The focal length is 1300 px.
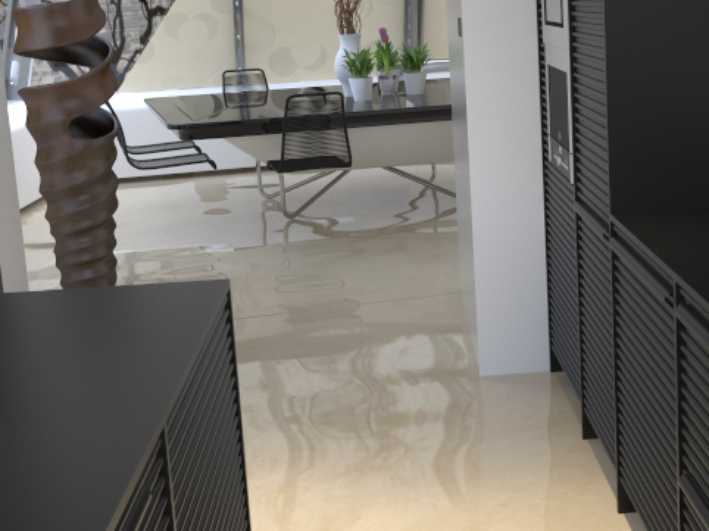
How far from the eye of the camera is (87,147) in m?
6.70

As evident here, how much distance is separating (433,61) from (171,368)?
32.6ft

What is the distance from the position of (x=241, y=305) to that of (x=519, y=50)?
2289 mm

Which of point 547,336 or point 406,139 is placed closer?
point 547,336

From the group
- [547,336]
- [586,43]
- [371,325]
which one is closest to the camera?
[586,43]

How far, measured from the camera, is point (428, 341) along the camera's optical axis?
18.2 feet

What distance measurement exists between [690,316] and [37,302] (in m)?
1.36

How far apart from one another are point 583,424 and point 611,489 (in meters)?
0.44

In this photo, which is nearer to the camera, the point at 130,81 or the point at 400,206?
the point at 400,206

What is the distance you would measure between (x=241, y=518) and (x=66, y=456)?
115 centimetres

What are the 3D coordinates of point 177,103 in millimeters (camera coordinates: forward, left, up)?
(9472, 1256, 1157)

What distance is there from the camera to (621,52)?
3356 mm

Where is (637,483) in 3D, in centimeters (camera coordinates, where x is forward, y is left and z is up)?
(335, -74, -57)

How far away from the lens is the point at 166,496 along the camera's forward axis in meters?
2.02

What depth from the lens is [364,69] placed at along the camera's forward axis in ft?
29.1

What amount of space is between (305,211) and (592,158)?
5519 millimetres

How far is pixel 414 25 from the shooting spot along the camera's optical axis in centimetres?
1158

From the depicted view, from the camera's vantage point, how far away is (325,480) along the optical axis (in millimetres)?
4059

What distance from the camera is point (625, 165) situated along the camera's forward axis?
341cm

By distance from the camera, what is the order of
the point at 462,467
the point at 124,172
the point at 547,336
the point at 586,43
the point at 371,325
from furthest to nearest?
the point at 124,172
the point at 371,325
the point at 547,336
the point at 462,467
the point at 586,43

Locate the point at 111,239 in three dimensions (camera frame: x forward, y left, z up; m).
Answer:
(6.95, 1.26, 0.14)

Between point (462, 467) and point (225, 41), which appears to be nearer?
point (462, 467)

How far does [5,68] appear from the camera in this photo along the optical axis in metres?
11.2
